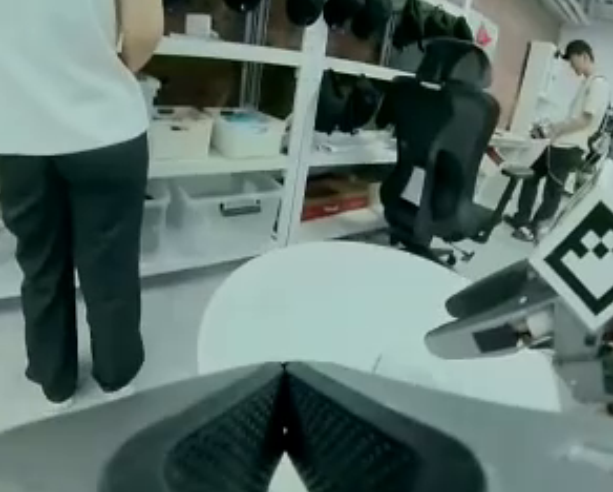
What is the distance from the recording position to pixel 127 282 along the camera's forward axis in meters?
0.71

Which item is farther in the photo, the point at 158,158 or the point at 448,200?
the point at 448,200

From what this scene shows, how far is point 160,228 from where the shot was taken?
3.704ft

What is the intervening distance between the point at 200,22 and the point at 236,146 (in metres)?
0.46

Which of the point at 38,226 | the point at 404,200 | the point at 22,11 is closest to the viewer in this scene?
the point at 22,11

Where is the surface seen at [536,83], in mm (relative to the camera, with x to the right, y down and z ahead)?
(2699, -1768, 2966)

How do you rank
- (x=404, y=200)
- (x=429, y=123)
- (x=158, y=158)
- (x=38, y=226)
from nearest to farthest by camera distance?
(x=38, y=226) < (x=158, y=158) < (x=429, y=123) < (x=404, y=200)

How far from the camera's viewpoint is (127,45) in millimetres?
452

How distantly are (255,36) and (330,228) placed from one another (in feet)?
3.61

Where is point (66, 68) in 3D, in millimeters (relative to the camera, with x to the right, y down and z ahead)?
(-408, -296, 395)

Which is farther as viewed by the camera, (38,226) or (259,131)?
(259,131)

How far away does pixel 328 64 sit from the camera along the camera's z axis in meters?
1.15

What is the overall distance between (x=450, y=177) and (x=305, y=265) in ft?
3.03

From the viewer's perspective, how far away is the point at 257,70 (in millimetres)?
1527

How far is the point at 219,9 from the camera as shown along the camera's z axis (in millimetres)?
1289

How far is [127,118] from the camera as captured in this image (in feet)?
1.70

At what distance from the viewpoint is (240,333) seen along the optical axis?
1.372ft

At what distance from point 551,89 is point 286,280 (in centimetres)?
431.8

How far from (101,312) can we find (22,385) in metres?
0.52

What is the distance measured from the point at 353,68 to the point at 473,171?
0.65 metres

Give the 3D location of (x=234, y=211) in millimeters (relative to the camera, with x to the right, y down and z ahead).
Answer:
(-281, -132, 1199)

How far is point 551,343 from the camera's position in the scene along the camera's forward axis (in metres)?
0.21

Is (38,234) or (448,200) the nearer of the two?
(38,234)
